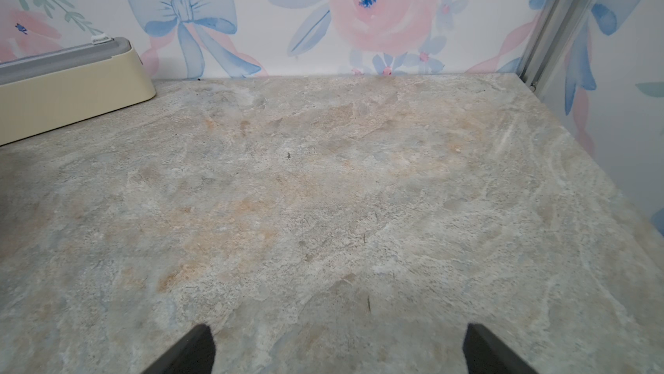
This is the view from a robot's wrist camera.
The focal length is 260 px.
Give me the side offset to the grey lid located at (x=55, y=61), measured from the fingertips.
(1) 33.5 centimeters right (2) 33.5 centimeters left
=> (2) 33.5 centimeters left
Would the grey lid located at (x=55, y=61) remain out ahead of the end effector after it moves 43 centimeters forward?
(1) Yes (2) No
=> (2) No
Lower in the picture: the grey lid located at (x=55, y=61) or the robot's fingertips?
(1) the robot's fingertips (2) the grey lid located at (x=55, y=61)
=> (1) the robot's fingertips
